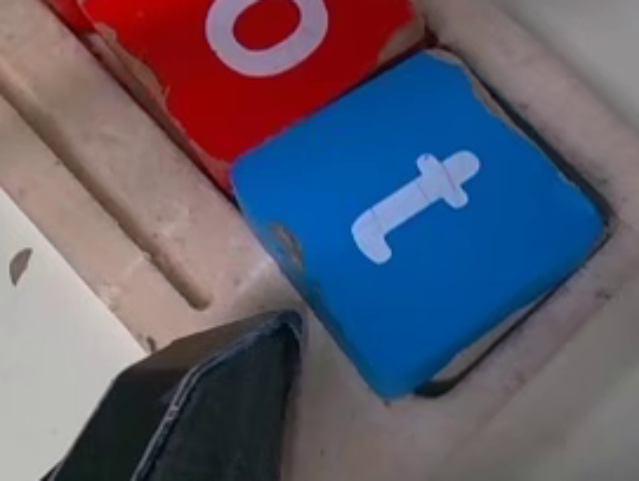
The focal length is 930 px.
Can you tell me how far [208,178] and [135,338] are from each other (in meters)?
0.02

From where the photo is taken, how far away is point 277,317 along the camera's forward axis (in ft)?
0.35

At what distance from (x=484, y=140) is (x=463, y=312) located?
21 mm

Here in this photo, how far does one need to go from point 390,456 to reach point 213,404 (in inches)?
1.36

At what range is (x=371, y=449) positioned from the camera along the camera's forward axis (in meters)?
0.11

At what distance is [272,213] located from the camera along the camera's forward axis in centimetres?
10.6

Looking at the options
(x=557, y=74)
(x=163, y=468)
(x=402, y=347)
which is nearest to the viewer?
(x=163, y=468)

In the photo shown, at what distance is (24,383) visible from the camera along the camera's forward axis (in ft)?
0.39

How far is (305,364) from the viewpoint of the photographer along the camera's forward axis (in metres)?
0.11

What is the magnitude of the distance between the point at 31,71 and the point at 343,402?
5.8cm

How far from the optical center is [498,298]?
0.330 ft

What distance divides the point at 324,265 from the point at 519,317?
0.075 feet

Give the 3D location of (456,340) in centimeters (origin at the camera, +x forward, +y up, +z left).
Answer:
(10.0, -1.1, -1.5)

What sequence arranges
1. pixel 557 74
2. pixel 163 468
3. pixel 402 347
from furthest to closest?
pixel 557 74 → pixel 402 347 → pixel 163 468

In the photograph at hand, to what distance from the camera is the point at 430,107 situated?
0.357 feet

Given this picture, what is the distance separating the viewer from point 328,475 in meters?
0.11

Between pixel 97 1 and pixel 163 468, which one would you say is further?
pixel 97 1

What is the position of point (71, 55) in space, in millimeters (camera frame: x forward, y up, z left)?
(128, 24, 31)

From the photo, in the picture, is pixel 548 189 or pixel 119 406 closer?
pixel 119 406

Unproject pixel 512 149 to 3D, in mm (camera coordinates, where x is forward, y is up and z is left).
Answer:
(106, 10, -22)

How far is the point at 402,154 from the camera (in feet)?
0.35

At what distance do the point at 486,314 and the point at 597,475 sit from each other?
0.03 metres
